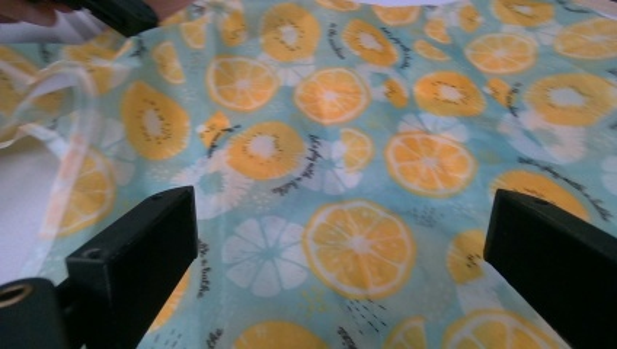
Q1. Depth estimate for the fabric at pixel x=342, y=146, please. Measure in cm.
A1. 18.4

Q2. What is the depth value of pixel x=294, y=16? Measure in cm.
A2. 24.9

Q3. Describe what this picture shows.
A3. A light blue-green cloth printed with orange and yellow fruit slices is spread out between two black gripper fingers.

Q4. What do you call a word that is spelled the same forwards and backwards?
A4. A palindrome

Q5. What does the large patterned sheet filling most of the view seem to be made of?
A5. It seems to be made of thin, soft cloth.

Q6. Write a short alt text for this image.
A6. Black gripper fingers over a pale teal cloth with a citrus and kiwi slice print.

